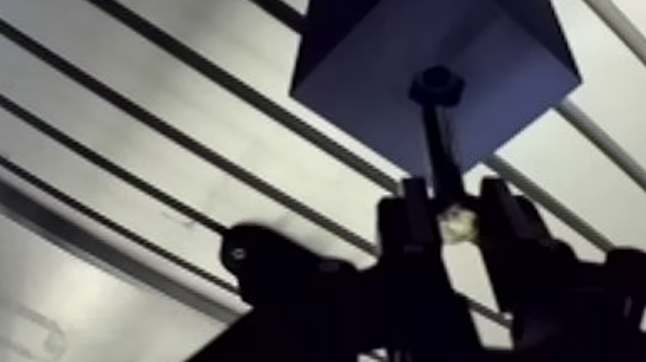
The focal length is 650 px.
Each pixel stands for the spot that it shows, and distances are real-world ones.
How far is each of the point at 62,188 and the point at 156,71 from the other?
0.124 meters

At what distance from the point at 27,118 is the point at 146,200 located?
0.289ft

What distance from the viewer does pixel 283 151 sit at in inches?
13.46

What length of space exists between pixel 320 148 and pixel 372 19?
14.4 cm

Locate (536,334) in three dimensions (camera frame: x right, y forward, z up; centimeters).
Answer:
(4.3, 12.3, -3.1)

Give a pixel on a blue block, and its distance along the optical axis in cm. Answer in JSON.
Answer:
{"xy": [387, 0], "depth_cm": 19.5}

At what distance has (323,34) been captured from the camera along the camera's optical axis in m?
0.225

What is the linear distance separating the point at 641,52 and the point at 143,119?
26.1 centimetres

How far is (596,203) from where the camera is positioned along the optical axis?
35.0 cm

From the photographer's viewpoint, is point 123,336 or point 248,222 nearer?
point 248,222

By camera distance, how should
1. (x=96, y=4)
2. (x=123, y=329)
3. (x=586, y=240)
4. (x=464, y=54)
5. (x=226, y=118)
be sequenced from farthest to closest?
(x=123, y=329) > (x=586, y=240) > (x=226, y=118) > (x=96, y=4) > (x=464, y=54)

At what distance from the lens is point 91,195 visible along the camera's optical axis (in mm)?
383

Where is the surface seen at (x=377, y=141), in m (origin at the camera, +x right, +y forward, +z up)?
(0.020, 0.236, 0.014)

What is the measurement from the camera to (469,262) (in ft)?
1.302

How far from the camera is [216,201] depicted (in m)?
0.376

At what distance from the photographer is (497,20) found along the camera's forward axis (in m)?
0.197

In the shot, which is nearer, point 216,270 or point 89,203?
point 89,203

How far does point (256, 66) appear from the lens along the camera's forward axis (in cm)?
30.4
